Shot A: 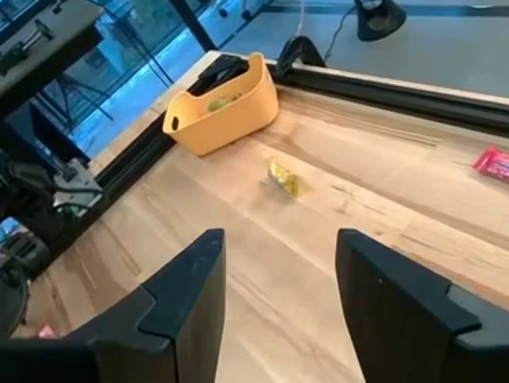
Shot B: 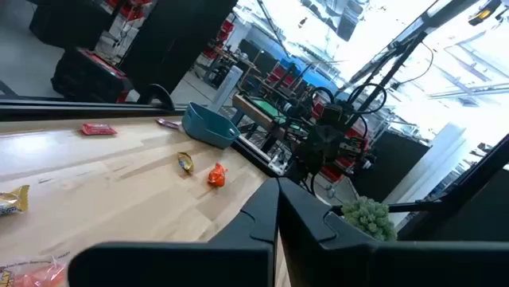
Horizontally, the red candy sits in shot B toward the left.
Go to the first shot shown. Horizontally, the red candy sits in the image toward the right.
